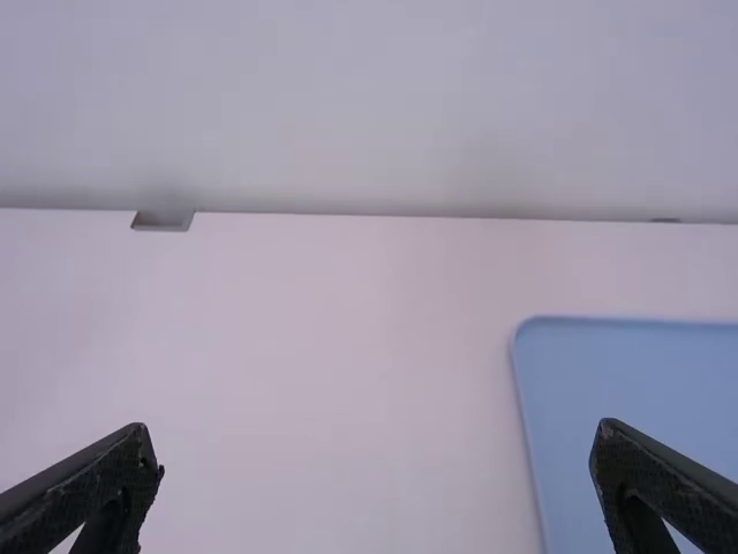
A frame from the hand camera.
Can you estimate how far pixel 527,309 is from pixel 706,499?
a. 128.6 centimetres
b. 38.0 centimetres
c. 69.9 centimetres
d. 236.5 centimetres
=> b
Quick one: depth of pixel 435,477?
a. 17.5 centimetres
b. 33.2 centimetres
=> b
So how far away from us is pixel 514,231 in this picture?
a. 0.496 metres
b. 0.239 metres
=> a
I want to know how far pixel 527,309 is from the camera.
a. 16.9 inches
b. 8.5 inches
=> a
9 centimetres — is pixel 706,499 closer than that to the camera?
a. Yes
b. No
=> a
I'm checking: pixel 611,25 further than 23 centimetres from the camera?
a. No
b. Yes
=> b
